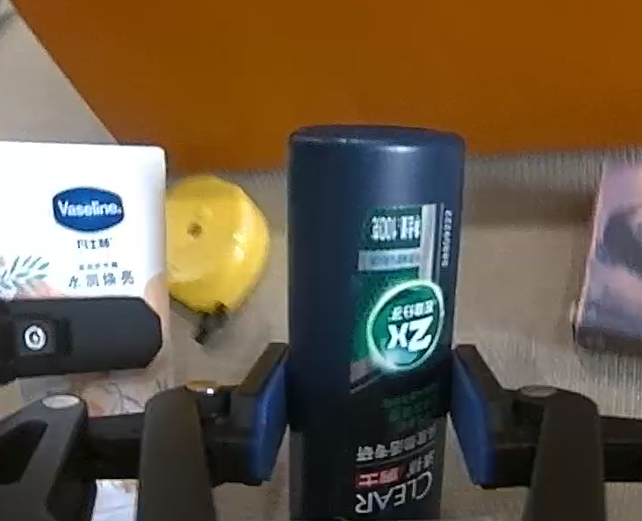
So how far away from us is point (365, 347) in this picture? 10.5 centimeters
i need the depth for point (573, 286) 19.8 centimeters
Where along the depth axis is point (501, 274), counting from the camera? 21.0 centimeters
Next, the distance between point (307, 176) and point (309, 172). 0.1 centimeters
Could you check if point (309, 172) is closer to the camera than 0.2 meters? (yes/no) Yes
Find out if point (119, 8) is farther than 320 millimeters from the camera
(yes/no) No
